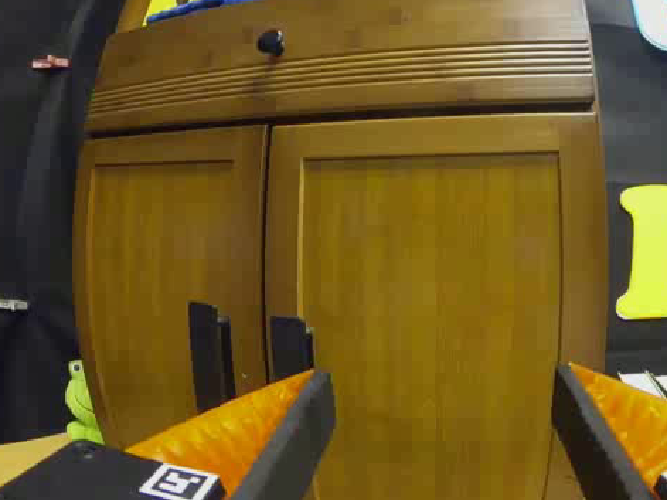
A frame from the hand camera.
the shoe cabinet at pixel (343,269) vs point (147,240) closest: shoe cabinet at pixel (343,269)
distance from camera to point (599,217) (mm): 298
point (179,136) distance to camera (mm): 433
